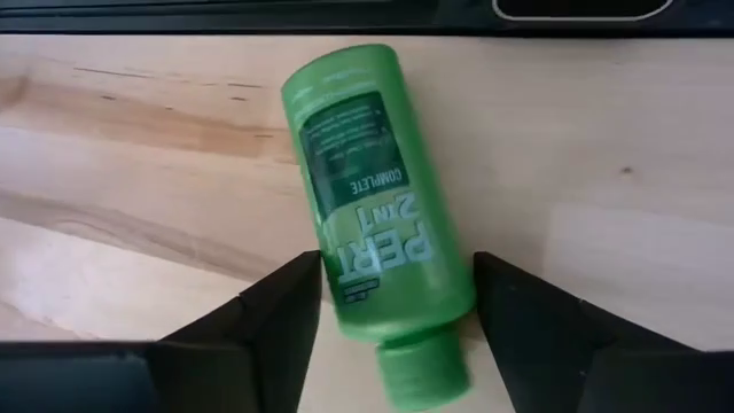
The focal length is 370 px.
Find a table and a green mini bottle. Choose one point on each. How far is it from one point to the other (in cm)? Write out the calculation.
Table: pixel (621, 149), depth ≈ 9.6 cm
Green mini bottle: pixel (373, 196), depth ≈ 9.0 cm
Offset in the image plane ≈ 6.6 cm
Depth offset = 9.6 - 9.0 = 0.6 cm
Straight-line distance = √(offset in the image plane² + depth offset²) = √(6.6² + 0.6²) = 6.6 cm
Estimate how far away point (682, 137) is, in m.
0.092
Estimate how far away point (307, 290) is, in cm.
8.6
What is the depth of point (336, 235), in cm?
9.2
